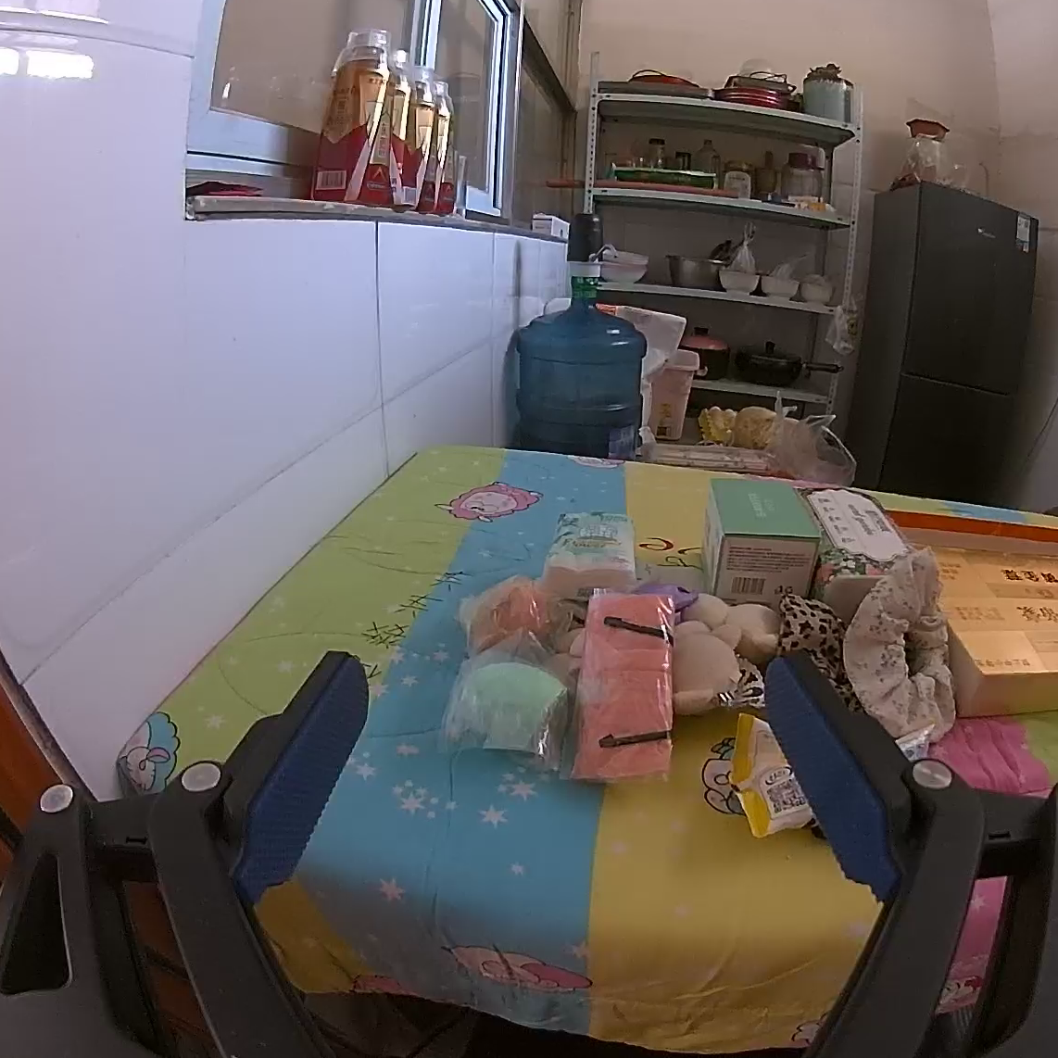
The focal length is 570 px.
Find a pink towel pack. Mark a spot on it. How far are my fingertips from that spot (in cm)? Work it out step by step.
Where the fingertips would meet: pixel (567, 649), depth ≈ 13.1 cm
Pink towel pack: pixel (623, 694), depth ≈ 25.3 cm
Forward = object depth − fingertip depth = 25.3 − 13.1 = 12.2 cm
Right of the fingertips ≈ 2.6 cm
Down from the fingertips ≈ 5.4 cm
Straight-line distance = √(forward² + right² + down²) = √(12.2² + 2.6² + 5.4²) = 13.6 cm
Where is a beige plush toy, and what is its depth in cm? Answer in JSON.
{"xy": [714, 643], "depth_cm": 28.0}
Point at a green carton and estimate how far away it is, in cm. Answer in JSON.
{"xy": [762, 544], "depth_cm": 33.5}
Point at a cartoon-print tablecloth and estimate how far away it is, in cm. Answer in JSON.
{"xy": [482, 854], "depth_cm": 20.3}
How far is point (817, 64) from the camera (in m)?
1.731
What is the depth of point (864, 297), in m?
2.058
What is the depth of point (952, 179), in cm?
166.5
